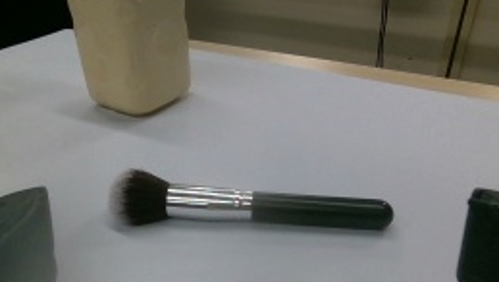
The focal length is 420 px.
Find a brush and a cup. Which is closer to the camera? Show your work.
Brush: pixel (151, 199), depth ≈ 24.7 cm
Cup: pixel (126, 6), depth ≈ 32.6 cm
Compare the depths: 24.7 < 32.6
Closer: brush
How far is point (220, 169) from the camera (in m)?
0.304
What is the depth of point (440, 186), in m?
0.271
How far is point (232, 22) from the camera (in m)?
1.694
